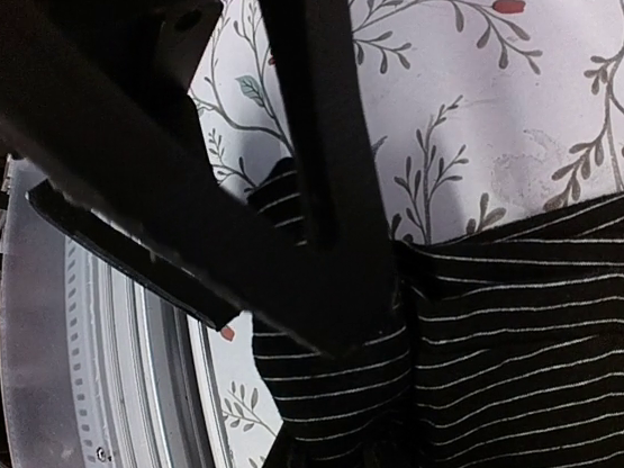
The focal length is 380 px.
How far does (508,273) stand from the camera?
3.24 inches

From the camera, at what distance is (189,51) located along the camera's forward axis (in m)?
0.099

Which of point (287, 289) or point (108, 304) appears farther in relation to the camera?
point (108, 304)

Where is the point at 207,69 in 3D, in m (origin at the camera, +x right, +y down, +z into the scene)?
(-0.057, -0.089, 0.189)

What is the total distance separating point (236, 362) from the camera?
0.139 meters

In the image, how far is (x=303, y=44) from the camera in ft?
0.164

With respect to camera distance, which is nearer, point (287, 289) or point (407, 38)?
point (287, 289)

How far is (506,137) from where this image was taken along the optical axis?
0.311ft

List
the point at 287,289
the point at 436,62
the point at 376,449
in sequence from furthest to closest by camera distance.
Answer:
the point at 436,62 > the point at 376,449 > the point at 287,289

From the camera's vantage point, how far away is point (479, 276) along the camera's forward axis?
8.6 cm

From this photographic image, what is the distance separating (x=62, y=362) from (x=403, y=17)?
1.059 ft

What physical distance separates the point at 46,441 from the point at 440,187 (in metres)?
0.408

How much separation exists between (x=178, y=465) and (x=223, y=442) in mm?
28

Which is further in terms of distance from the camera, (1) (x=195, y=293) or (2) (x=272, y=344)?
(1) (x=195, y=293)

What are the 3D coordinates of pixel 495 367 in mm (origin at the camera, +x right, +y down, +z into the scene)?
(43, 32, 80)

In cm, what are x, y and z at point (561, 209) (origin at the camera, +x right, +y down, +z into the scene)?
(6.2, -0.6, 8.1)

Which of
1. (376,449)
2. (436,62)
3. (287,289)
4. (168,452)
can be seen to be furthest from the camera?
(168,452)

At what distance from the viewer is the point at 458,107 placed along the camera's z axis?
105 mm

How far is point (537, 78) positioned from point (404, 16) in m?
0.056

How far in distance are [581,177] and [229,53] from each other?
168 millimetres

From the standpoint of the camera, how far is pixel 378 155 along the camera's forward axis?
0.118 m

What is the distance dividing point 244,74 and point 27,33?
0.493 feet

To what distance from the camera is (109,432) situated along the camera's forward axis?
19.2 centimetres
